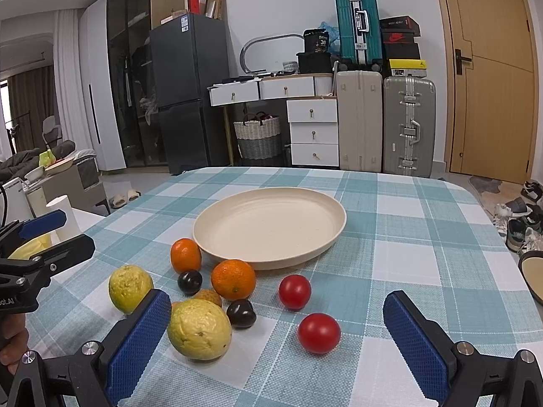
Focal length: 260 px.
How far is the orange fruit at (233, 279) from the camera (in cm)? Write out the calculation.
Real size ≈ 4.0 cm
Edge pixels: (212, 284), (255, 275)
Size in the image = √((255 - 212)² + (284 - 275)²) = 44 px
Depth = focal length · real size / size in the image = 260 · 4.0 / 44 = 23.6 cm
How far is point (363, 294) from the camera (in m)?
0.229
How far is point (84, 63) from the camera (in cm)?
207.2
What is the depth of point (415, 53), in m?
1.256
